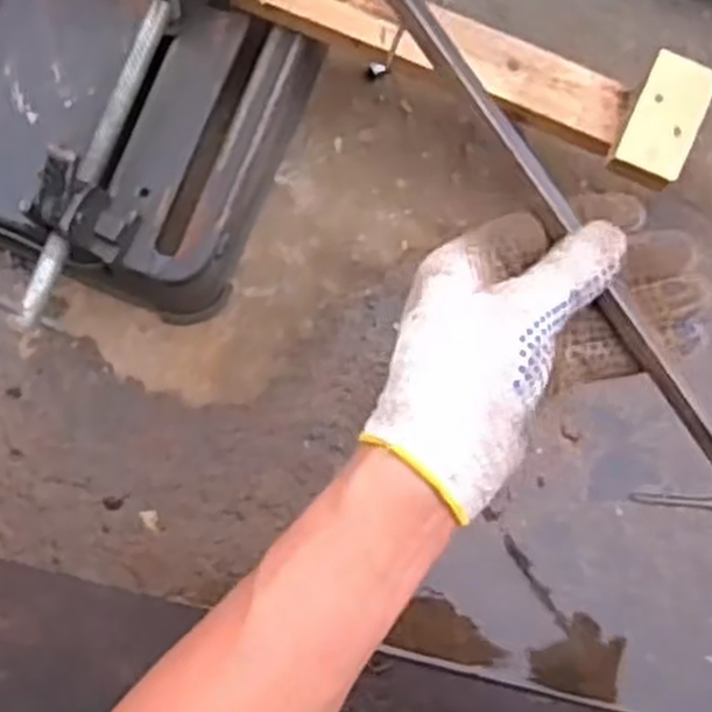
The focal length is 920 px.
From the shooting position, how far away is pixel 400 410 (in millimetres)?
370

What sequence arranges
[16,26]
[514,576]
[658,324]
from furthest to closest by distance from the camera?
[514,576] > [16,26] > [658,324]

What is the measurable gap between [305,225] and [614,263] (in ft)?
1.120

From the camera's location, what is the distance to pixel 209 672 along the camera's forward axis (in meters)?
0.373

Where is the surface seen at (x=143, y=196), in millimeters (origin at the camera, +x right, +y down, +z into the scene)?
(-145, -108, 621)

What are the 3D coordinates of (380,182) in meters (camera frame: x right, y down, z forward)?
(0.017, -0.132, 0.716)

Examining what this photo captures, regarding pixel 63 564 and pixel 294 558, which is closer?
pixel 294 558

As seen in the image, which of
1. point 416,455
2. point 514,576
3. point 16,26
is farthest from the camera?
point 514,576

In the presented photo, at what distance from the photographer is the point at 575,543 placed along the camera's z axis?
704 millimetres

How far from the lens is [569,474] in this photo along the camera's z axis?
703 millimetres

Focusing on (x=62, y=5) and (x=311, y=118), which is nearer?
(x=62, y=5)

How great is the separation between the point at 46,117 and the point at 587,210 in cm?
38.4

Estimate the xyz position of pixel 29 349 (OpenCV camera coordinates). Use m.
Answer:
(-0.246, -0.005, 0.674)

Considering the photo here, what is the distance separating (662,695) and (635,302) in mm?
405

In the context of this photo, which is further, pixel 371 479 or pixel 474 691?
pixel 474 691

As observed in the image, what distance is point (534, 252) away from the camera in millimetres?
410

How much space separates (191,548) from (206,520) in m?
0.024

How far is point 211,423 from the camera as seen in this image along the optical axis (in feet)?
2.233

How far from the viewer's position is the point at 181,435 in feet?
2.227

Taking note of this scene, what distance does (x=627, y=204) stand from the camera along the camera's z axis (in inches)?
16.73

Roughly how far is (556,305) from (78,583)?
1.405ft

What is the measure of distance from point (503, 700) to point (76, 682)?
0.309 metres

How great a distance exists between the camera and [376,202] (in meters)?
0.713
